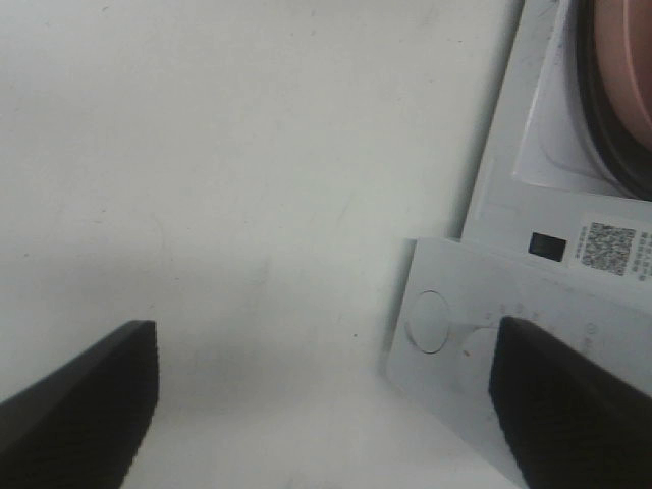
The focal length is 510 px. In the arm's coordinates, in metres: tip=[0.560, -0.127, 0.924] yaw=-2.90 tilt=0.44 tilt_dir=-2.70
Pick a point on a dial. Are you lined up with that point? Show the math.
Dial: at (432, 321)
Going straight down, the gripper lands at: (184, 202)
Error right in the image ≈ 0.128 m
Error up in the image ≈ -0.072 m
Image right, in the arm's axes = (cos(yaw), sin(yaw)) = (cos(-2.90), sin(-2.90)) = (-0.971, -0.239)
Image up, in the arm's axes = (-sin(yaw), cos(yaw)) = (0.239, -0.971)
Move = error right × image right + error up × image up = 0.128 × (-0.971, -0.239) + (-0.072) × (0.239, -0.971) = (-0.141, 0.039) m
New position = tip + move = (0.560, -0.127) + (-0.141, 0.039) = (0.419, -0.088) m
Length of the move = √((-0.141)² + 0.039²) = 0.146 m
Lined up (within 0.02 m)? 0.146 ≥ 0.02, so no
